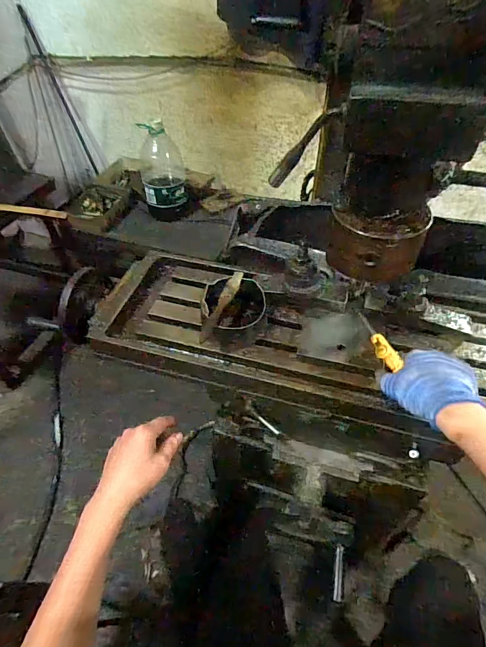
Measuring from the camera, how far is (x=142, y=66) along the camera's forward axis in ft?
5.258

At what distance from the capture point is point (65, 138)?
1959 millimetres

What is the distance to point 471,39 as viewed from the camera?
0.296 meters

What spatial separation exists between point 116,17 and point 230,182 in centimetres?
77.2

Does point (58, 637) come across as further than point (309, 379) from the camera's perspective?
No

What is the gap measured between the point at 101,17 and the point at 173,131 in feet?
1.559

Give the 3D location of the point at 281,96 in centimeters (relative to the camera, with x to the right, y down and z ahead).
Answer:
(15.4, -91.6, 151.8)

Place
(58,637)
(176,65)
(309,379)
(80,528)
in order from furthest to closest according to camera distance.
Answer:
1. (176,65)
2. (309,379)
3. (80,528)
4. (58,637)

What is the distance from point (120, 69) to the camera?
5.433 ft

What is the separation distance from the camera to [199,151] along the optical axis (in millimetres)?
1795

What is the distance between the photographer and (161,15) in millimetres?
1425

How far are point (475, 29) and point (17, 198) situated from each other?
1.641 metres

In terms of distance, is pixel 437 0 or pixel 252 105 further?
pixel 252 105

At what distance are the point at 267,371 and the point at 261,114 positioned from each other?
4.574 feet

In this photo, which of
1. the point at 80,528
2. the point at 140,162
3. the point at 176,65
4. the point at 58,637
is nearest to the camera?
the point at 58,637

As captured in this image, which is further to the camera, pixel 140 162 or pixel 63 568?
pixel 140 162

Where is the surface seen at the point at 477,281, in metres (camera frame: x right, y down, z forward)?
(0.397, -0.071, 0.636)

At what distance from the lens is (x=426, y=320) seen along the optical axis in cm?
57.8

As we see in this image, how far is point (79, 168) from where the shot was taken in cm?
204.4

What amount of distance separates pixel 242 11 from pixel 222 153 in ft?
1.815

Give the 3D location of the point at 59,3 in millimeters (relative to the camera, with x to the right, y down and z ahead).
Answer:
(-739, -1291, 1516)

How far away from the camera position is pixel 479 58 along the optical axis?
0.301m

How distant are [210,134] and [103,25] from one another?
0.576 meters
